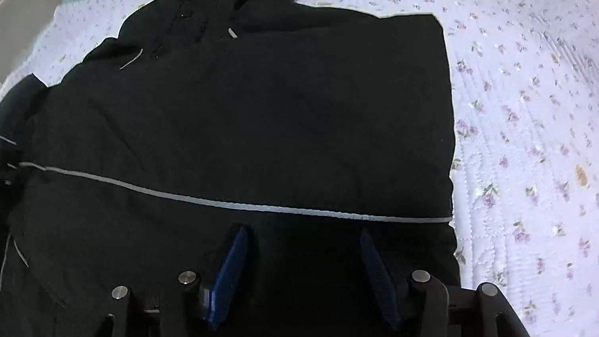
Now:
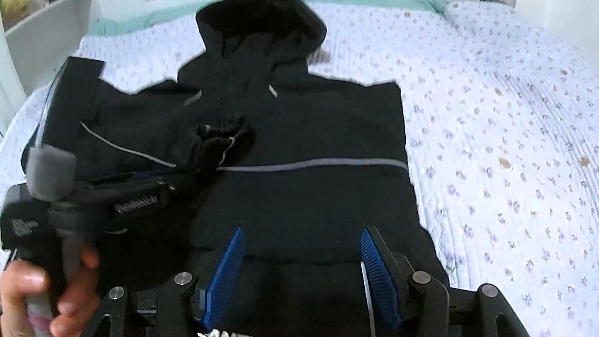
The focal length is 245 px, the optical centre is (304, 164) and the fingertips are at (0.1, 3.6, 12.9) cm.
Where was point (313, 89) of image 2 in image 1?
[303, 21]
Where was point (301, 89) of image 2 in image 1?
[283, 23]
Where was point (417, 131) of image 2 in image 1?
[467, 106]
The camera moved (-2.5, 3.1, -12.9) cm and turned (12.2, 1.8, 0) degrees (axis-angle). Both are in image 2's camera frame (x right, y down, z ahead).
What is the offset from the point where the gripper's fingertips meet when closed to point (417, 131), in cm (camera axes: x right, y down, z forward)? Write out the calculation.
Same point in image 1: (467, 106)
Lens distortion: too large to triangulate
Depth by eye ≈ 29.6 cm
Right of the camera ≈ 14.9 cm
Down from the camera ≈ -4.3 cm
Offset = (right, down, depth) - fingertips = (14.9, -4.3, 29.6) - (0.1, 3.6, 12.9) = (14.8, -7.9, 16.7) cm
Between the fingers? no
